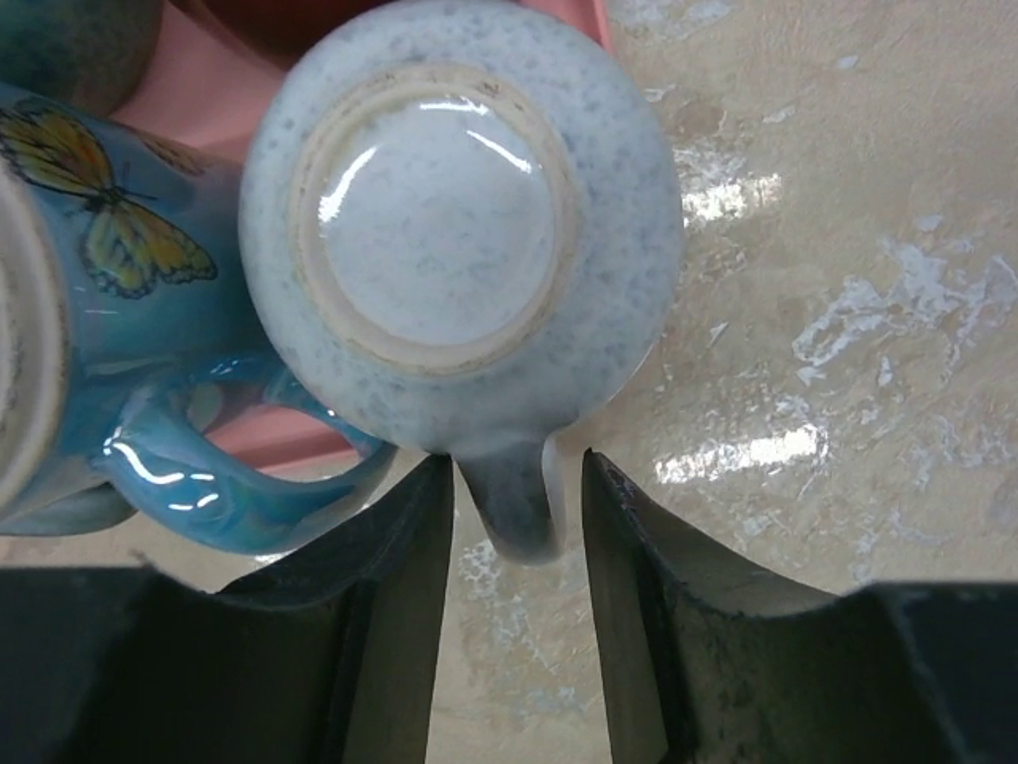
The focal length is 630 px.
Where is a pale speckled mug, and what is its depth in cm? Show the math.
Position in the image: (462, 223)
Opposite edges: (250, 156), (652, 343)
Size in the image = √((652 − 250)² + (343 − 156)²) = 443 px
Actual size ≈ 8.5 cm
Distance = focal length × actual size / size in the image = 630 × 8.5 / 443 = 12.1 cm
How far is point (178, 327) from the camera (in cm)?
12.3
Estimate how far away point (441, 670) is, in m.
0.228
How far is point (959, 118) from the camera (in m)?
0.180
